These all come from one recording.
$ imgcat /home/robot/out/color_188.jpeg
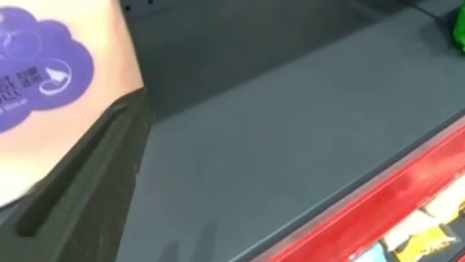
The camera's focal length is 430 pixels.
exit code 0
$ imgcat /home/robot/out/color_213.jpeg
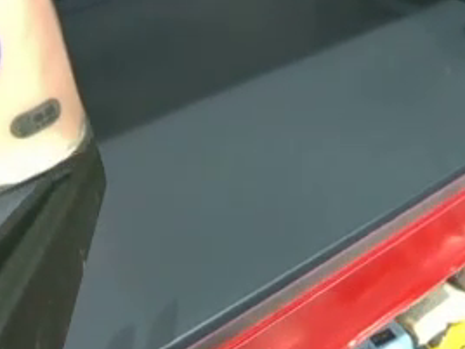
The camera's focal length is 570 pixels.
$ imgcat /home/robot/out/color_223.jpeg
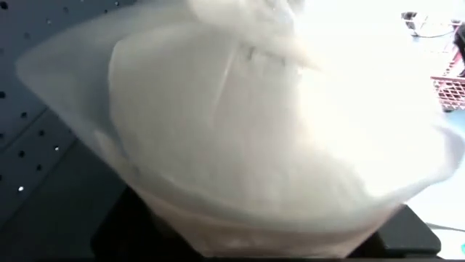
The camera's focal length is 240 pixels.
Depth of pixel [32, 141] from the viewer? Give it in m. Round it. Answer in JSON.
{"result_m": 0.24}
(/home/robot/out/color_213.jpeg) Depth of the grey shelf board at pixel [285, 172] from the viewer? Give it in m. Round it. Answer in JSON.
{"result_m": 0.30}
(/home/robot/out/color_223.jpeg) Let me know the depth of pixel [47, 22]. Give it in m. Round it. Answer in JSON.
{"result_m": 0.24}
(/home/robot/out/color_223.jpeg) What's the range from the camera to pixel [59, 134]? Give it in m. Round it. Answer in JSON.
{"result_m": 0.27}
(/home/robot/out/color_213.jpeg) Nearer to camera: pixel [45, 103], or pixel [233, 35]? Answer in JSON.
{"result": "pixel [45, 103]"}
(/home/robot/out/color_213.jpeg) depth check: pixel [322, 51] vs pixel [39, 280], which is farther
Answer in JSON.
{"result": "pixel [322, 51]"}
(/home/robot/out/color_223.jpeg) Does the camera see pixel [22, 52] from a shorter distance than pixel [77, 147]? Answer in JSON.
{"result": true}
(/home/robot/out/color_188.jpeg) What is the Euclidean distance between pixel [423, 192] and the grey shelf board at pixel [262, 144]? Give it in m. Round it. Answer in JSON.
{"result_m": 0.13}
